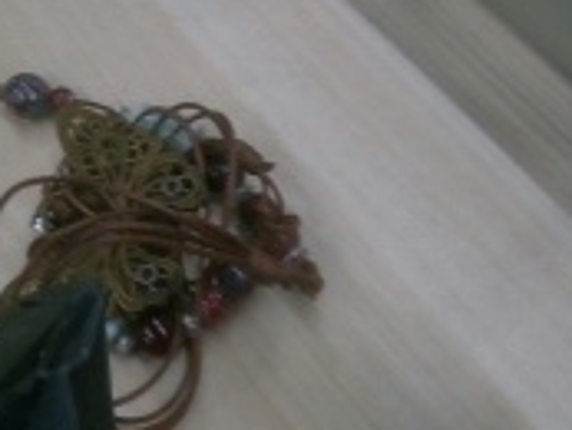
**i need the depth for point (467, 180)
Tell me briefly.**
Point (467, 180) sits about 0.152 metres away.

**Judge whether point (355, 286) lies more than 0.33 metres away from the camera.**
Nope.

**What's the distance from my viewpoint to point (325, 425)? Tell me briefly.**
It's about 0.136 metres away.

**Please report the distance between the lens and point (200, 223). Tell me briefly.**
Depth: 0.138 metres.

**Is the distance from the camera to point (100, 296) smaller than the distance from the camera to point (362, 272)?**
Yep.

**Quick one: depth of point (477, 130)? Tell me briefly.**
About 0.156 metres.

